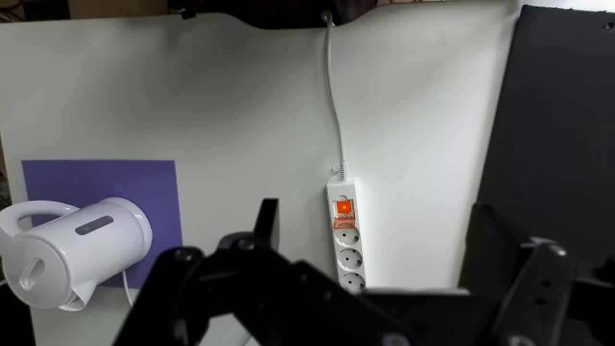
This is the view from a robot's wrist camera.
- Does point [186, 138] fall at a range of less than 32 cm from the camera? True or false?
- false
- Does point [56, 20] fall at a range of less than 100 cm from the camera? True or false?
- true
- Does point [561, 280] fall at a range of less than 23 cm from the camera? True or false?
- true
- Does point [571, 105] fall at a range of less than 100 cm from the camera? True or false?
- true
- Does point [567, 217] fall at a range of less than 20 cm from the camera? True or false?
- false
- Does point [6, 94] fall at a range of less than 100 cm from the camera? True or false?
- true
